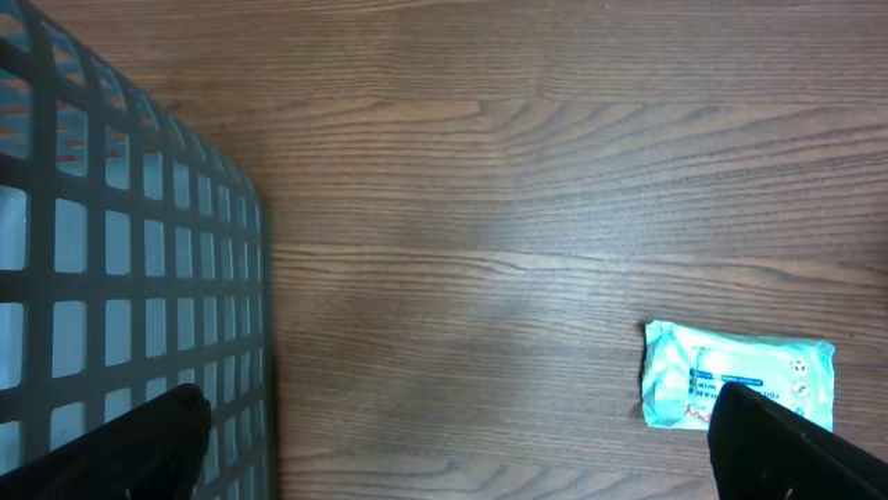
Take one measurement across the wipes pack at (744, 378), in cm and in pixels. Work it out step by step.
True size ~ 12.7 cm
Edge pixels: (643, 373), (832, 383)
Size in the image = sqrt((832 - 643)**2 + (383 - 373)**2) = 189 px
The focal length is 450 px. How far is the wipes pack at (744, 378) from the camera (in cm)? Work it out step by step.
Distance = focal length * true size / size in the image = 450 * 12.7 / 189 = 30.2 cm
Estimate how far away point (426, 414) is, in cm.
35.2
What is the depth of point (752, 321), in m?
0.334
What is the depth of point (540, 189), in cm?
35.8
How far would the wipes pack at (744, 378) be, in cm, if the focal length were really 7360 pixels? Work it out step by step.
Distance = focal length * true size / size in the image = 7360 * 12.7 / 189 = 494.6 cm
